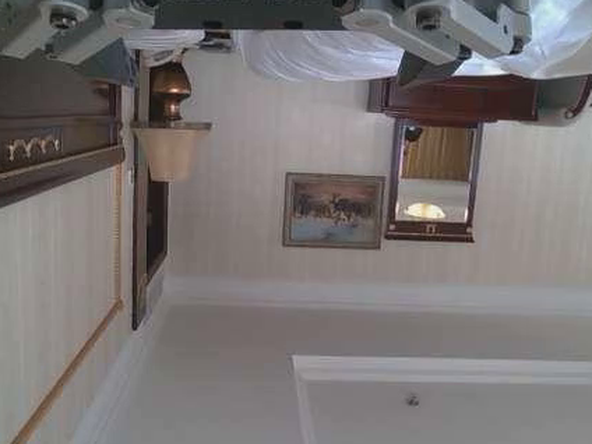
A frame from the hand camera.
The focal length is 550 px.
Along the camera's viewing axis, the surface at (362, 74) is 1.78 metres out.
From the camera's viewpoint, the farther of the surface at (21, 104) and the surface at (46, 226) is the surface at (46, 226).
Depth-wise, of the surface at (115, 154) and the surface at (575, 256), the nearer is the surface at (115, 154).
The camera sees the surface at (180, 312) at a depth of 4.34 metres.
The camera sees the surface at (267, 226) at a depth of 4.50 metres.
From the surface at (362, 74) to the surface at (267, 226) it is 2.81 metres.
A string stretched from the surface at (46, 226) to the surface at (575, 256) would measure 4.36 metres.
